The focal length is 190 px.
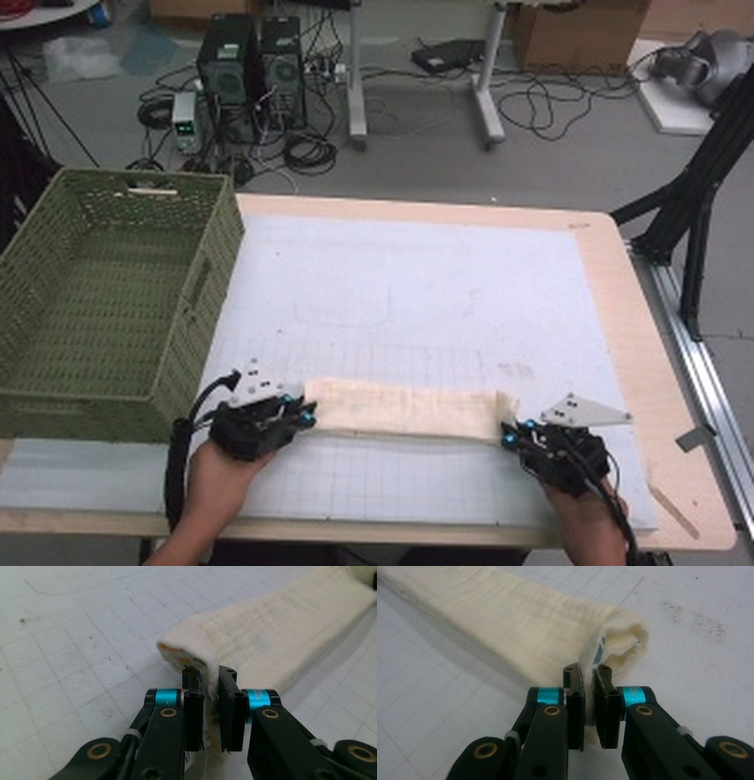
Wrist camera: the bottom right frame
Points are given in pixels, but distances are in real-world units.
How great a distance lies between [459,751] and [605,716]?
0.08 m

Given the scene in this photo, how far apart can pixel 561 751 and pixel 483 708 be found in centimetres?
8.3

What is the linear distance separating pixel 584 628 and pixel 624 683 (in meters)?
0.04

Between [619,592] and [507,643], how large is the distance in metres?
0.10

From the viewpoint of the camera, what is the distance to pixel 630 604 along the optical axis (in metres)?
0.16

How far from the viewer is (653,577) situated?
6.73 inches

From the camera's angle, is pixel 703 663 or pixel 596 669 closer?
pixel 596 669

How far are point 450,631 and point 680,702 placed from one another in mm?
172

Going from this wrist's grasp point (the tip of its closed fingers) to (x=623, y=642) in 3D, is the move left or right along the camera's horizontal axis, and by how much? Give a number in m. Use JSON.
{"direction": "right", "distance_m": 0.021}

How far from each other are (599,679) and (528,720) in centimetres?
3.5

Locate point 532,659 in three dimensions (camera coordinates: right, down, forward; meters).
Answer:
(-0.019, -0.009, 0.115)

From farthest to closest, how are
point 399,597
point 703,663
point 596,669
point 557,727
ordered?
point 399,597 → point 703,663 → point 596,669 → point 557,727

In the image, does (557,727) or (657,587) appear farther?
(657,587)

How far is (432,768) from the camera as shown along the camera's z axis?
0.335 feet

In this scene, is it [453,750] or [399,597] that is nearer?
[453,750]

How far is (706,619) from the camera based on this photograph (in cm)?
14.2

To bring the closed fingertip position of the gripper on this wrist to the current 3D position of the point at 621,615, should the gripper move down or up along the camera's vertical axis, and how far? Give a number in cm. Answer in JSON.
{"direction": "up", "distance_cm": 4.0}

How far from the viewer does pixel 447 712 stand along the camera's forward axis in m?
0.12

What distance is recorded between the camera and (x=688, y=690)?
115 mm

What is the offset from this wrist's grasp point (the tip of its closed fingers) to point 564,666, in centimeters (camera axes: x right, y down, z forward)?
(-0.9, -1.2, -0.7)

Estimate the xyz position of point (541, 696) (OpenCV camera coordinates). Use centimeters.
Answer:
(-1.0, 1.0, 8.1)

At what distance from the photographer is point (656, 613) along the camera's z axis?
5.85 inches

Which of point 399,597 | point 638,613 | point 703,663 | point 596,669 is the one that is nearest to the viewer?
point 596,669

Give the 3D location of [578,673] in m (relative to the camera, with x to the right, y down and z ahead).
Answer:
(0.007, 0.000, 0.093)

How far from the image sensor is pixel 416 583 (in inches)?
6.61

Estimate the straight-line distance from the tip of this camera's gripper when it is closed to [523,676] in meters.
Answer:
0.04

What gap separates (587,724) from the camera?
0.09 m
